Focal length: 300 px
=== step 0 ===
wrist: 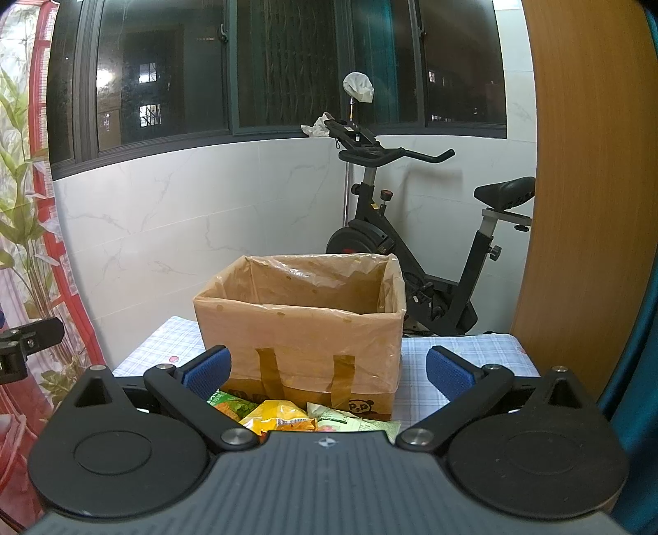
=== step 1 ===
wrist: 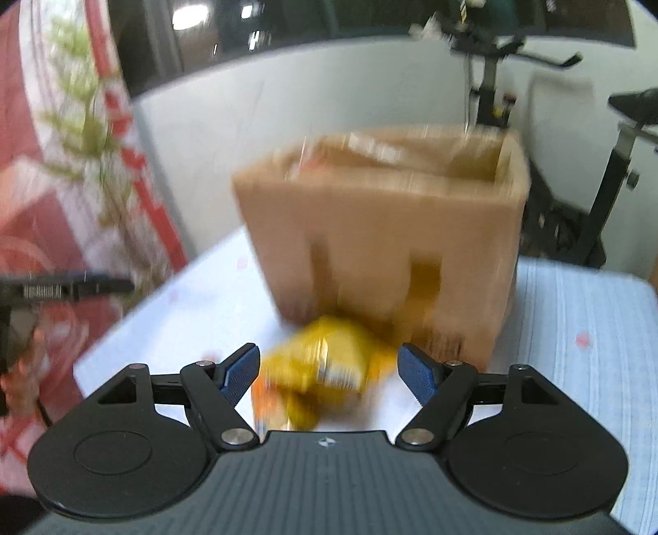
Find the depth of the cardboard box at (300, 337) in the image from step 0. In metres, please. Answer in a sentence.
The cardboard box at (300, 337) in the image from step 0 has a depth from the camera of 0.39 meters.

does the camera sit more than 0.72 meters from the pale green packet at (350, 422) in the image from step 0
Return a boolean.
False

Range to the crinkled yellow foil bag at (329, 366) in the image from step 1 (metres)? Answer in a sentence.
The camera is separated from the crinkled yellow foil bag at (329, 366) in the image from step 1 by 0.27 meters.

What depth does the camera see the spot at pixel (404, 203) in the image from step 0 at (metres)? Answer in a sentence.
The camera depth at the spot at pixel (404, 203) in the image from step 0 is 1.49 meters.

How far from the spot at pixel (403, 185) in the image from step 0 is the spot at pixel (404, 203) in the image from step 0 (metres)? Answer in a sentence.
The 3D distance between the spot at pixel (404, 203) in the image from step 0 and the spot at pixel (403, 185) in the image from step 0 comes to 0.09 meters.

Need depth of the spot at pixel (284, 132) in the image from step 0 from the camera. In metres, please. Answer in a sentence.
The spot at pixel (284, 132) in the image from step 0 is at a depth of 1.49 meters.

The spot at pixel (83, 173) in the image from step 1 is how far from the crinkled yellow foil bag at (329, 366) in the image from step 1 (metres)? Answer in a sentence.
The real-world distance between the crinkled yellow foil bag at (329, 366) in the image from step 1 and the spot at pixel (83, 173) in the image from step 1 is approximately 0.83 meters.

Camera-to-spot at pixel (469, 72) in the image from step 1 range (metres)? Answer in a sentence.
In camera coordinates, the spot at pixel (469, 72) in the image from step 1 has a depth of 1.17 meters.

